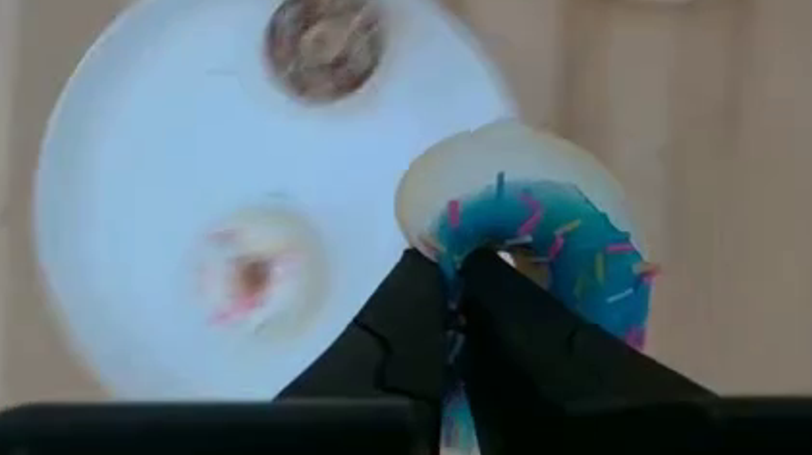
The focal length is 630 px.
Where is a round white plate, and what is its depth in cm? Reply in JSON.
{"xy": [149, 128], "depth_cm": 26.2}
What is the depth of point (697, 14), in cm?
26.4
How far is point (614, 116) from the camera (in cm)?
26.5
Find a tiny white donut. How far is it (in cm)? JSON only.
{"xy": [247, 268], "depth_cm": 25.7}
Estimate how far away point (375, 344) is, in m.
0.07
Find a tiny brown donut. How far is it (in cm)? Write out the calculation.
Pixel: (323, 39)
Endpoints: (265, 42), (384, 42)
Span in the image = 384 - 265 = 119 px
True span ≈ 4.9 cm
Distance from the camera = focal length · true span / span in the image = 630 · 4.9 / 119 = 25.9 cm
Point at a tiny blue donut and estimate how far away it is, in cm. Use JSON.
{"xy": [542, 241], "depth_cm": 10.5}
